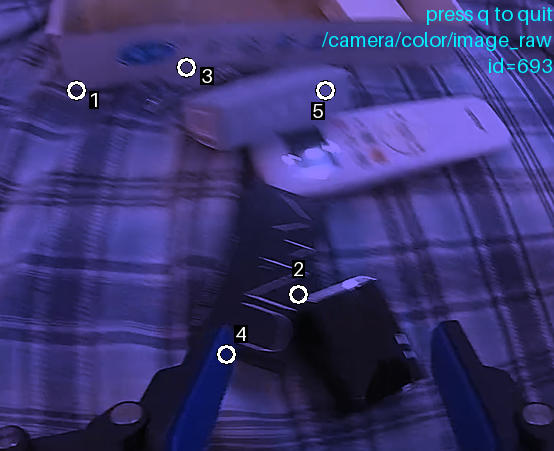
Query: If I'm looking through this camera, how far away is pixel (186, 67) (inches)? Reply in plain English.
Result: Maybe 8.5 in.
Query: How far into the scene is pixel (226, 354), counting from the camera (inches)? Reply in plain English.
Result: Looks like 4.4 in.
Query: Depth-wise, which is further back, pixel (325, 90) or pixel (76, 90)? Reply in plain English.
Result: My answer is pixel (76, 90).
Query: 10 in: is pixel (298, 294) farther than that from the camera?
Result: Nope.
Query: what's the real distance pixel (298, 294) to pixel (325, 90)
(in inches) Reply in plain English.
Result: roughly 3.5 in
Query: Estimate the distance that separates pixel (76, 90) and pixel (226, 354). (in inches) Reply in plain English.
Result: They're about 6.8 in apart.
